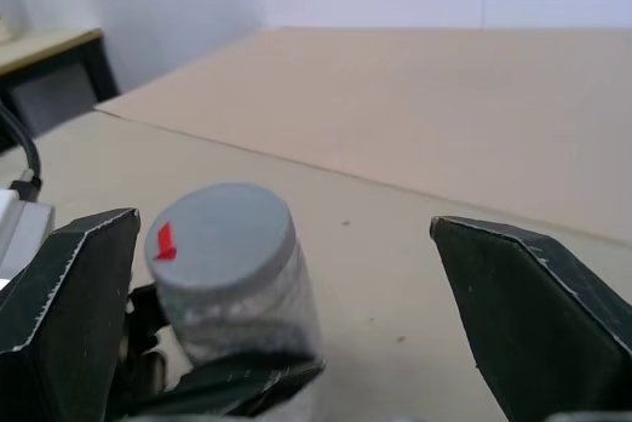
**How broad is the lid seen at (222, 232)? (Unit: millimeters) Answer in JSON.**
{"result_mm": 56}

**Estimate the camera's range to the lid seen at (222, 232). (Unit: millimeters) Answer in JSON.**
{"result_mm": 176}

